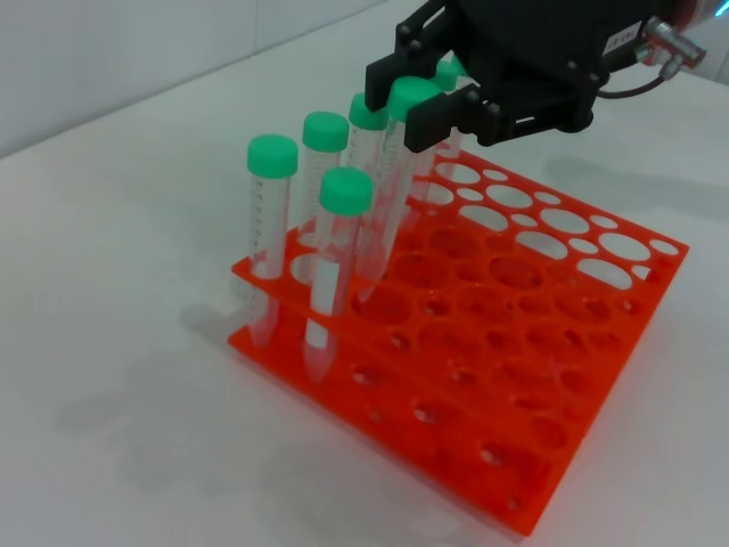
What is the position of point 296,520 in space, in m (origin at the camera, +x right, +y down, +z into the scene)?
(-0.023, 0.093, 0.265)

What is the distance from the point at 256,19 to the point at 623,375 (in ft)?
1.53

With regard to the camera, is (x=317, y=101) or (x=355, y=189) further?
(x=317, y=101)

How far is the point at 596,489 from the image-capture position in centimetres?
30.0

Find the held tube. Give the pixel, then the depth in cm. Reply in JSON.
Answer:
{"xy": [386, 204], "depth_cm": 30.7}

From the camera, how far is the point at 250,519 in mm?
262

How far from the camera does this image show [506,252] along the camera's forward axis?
36.2cm

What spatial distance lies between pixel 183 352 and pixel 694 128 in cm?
56.6

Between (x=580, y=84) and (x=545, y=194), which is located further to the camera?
(x=545, y=194)

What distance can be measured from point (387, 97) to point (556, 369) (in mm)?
138

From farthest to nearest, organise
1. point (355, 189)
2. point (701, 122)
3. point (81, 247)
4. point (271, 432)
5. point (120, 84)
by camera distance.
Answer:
point (701, 122) > point (120, 84) > point (81, 247) > point (271, 432) > point (355, 189)

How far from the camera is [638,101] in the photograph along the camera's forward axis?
0.71m

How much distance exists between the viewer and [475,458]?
11.63 inches

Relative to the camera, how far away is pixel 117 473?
0.27 m

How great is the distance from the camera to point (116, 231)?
1.274 ft

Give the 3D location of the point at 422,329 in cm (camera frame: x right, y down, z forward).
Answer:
(2.8, 2.4, 30.4)

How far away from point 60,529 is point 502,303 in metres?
0.21

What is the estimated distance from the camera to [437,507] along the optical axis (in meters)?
0.28

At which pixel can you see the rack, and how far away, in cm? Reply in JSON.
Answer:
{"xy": [548, 342], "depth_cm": 31.5}
